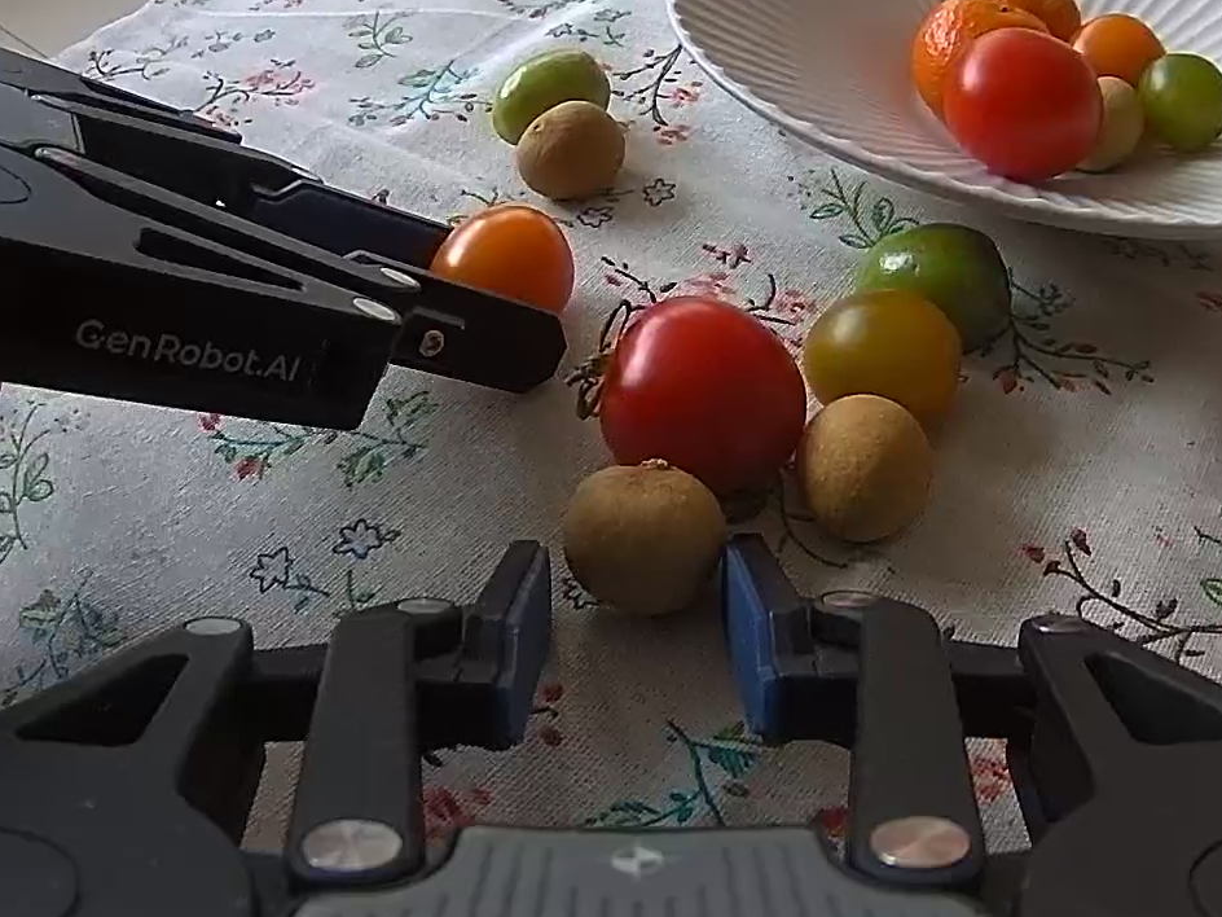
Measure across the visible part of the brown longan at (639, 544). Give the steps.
True span ≈ 2.5 cm
Opposite edges: (613, 608), (673, 465)
Span in the image = √((673 - 613)² + (608 - 465)²) = 155 px
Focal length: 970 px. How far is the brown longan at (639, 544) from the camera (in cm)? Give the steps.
Depth = focal length × true span / span in the image = 970 × 2.5 / 155 = 15.6 cm
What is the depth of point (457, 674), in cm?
9.4
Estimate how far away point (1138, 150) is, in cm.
23.7
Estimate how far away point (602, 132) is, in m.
0.244
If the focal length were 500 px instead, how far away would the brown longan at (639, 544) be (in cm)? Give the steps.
Depth = focal length × true span / span in the image = 500 × 2.5 / 155 = 8.1 cm
